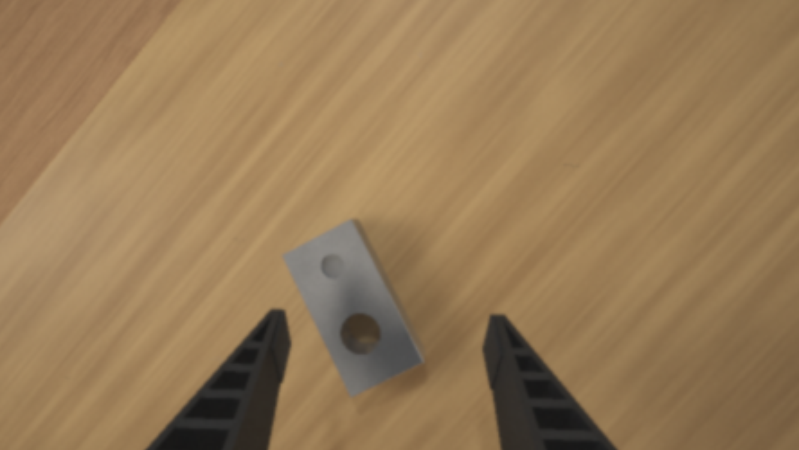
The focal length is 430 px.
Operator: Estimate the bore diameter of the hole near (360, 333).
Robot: About 2 centimeters.
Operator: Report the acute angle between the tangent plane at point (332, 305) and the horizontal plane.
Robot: About 0°.
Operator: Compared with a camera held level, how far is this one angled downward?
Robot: About 85°.
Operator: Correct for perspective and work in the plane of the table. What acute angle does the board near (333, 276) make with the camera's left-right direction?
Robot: About 62°.
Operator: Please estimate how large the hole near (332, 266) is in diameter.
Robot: About 1 centimeter.
